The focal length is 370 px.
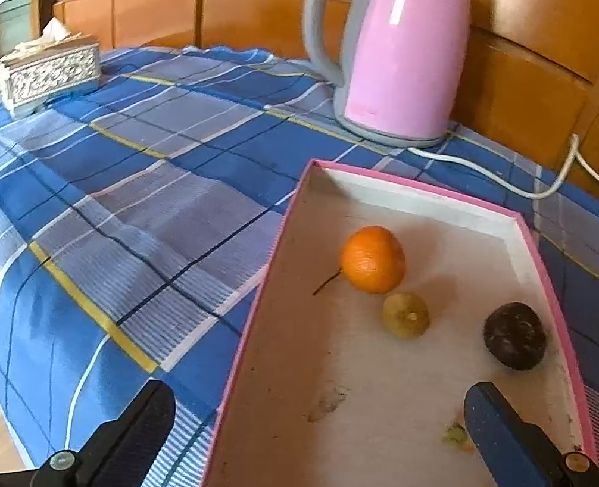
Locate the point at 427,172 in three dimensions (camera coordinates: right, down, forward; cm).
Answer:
(13.4, -7.6, 36.5)

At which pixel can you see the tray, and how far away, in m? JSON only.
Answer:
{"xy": [461, 299], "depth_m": 0.230}

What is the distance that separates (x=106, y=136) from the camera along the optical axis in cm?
37.5

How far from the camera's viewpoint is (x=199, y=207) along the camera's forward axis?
279 millimetres

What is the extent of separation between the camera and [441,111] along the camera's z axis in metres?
0.385

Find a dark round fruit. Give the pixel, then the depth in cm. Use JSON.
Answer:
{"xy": [514, 336], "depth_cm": 18.4}

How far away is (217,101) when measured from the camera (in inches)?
18.16

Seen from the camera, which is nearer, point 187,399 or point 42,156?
point 187,399

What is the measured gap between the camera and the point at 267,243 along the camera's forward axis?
258 millimetres

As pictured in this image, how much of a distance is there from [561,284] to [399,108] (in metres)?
0.246

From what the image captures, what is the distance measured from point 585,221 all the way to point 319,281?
388mm

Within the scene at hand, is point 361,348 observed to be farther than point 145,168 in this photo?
No

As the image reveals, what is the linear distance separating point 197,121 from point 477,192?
1.073 feet

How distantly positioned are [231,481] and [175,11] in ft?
2.960

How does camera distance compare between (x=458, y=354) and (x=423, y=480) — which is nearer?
(x=423, y=480)

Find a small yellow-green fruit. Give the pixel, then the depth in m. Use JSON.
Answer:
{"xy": [405, 315], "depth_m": 0.191}

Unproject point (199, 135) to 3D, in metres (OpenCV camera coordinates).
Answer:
(-0.110, -0.121, 0.384)

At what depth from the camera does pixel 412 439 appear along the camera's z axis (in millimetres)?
156

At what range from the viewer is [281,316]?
8.09 inches

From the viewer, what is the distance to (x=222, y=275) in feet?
0.746
